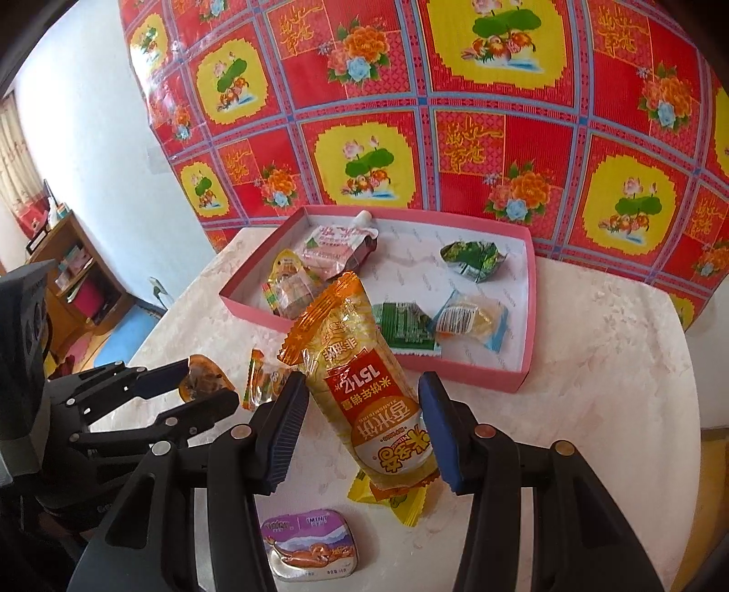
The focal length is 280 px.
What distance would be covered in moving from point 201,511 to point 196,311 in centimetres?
22.5

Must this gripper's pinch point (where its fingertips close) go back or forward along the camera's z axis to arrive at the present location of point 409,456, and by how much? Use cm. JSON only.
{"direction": "back", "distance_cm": 2.6}

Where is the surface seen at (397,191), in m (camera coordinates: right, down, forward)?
(0.034, -0.123, 0.284)

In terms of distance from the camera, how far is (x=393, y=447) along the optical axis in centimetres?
10.3

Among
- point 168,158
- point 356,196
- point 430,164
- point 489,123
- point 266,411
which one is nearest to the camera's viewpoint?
point 266,411

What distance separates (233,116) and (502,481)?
1.307ft

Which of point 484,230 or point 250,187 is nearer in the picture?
point 484,230

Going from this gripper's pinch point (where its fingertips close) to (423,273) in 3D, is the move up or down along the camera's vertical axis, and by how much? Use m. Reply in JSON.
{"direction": "up", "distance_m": 0.067}

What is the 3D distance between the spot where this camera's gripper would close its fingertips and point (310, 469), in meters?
0.09

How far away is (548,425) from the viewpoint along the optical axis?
0.15m

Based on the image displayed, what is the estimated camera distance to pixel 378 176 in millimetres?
277

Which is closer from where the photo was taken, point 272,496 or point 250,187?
point 272,496

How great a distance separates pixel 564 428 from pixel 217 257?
1.449 feet

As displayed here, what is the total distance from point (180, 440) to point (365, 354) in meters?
0.10

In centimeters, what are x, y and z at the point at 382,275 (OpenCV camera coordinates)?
(1.6, -2.9, 27.2)

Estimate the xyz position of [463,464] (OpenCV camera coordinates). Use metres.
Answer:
(0.027, 0.044, 0.065)

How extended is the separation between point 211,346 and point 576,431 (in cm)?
32.7

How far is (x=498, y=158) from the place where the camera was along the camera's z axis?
0.692 feet

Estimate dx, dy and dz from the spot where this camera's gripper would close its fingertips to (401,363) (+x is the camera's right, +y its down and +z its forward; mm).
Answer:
(24, 4, 64)

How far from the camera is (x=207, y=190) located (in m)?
0.38

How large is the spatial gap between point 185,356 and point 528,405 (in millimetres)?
316

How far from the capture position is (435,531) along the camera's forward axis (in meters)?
0.12

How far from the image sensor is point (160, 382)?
0.14 meters

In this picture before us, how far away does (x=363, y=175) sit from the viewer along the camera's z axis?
28.2 centimetres

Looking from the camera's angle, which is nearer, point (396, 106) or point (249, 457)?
point (249, 457)

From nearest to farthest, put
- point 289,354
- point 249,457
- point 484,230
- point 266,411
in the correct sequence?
point 249,457, point 266,411, point 289,354, point 484,230

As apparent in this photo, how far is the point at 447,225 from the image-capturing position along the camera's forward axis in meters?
0.28
